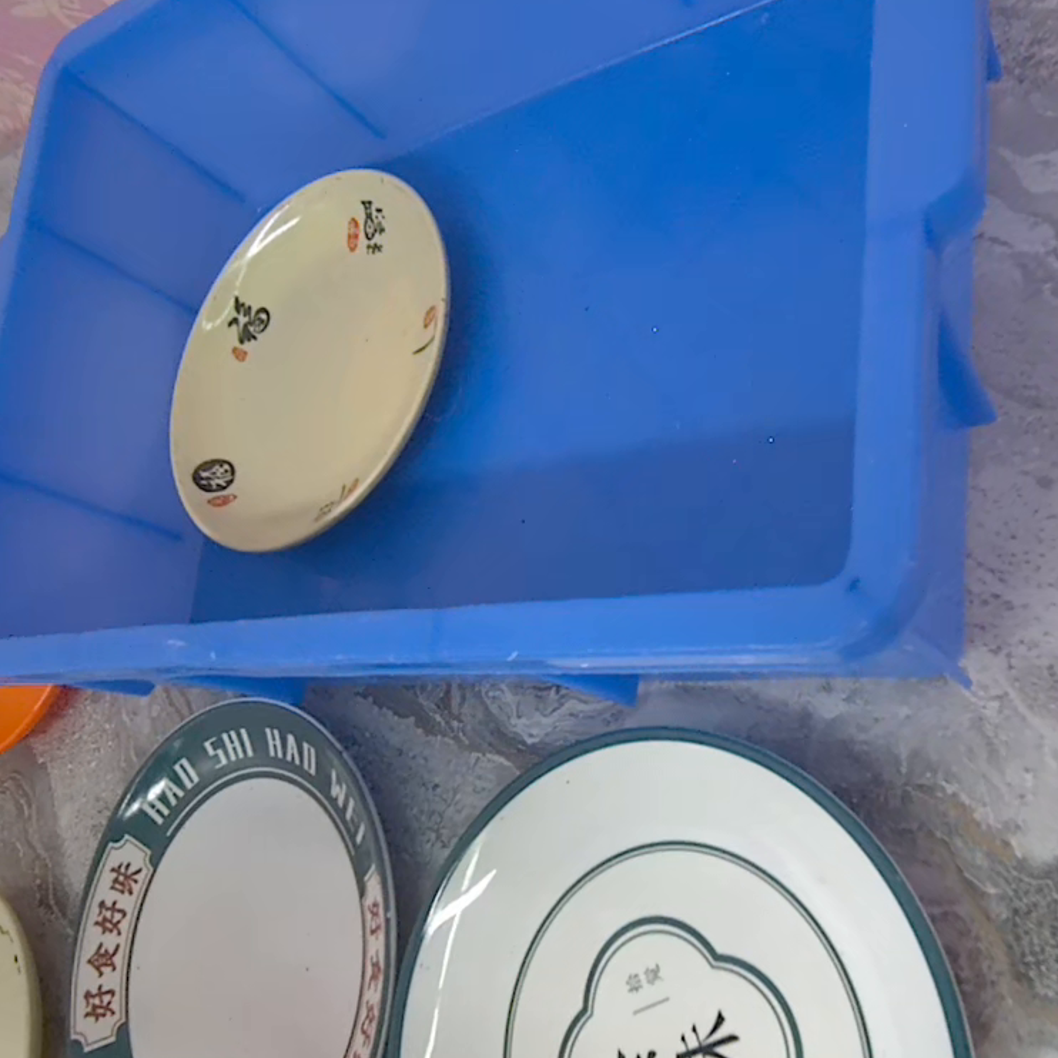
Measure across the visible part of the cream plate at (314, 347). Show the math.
Actual size ≈ 15.2 cm
Opposite edges: (219, 542), (400, 180)
Apparent size = √((400 − 219)² + (542 − 180)²) = 405 px
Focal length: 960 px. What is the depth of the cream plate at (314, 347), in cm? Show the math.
Distance from the camera = focal length × actual size ÷ apparent size = 960 × 15.2 ÷ 405 = 36.0 cm
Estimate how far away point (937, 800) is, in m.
0.250
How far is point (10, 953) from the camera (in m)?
0.440
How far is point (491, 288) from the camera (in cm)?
36.1
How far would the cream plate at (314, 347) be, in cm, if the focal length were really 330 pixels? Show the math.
Distance from the camera = focal length × actual size ÷ apparent size = 330 × 15.2 ÷ 405 = 12.4 cm
